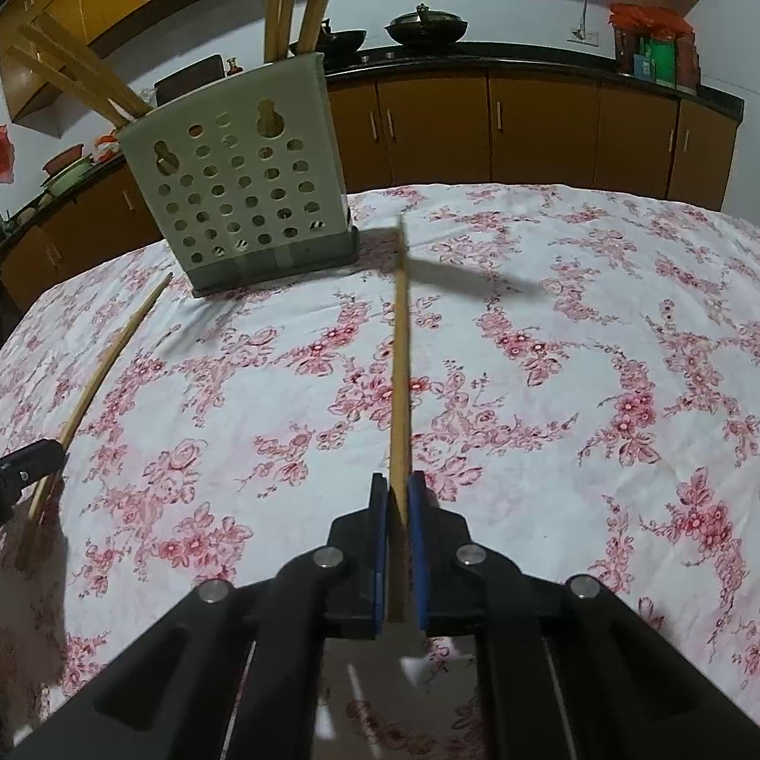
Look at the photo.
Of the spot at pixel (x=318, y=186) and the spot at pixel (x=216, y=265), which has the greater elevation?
It's the spot at pixel (x=318, y=186).
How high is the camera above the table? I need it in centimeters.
It's 12 cm up.
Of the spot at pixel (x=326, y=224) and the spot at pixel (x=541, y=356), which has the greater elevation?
It's the spot at pixel (x=326, y=224).
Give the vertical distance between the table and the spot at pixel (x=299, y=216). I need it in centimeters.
It's 4 cm up.
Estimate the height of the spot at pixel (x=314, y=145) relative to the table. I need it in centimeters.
Its height is 9 cm.
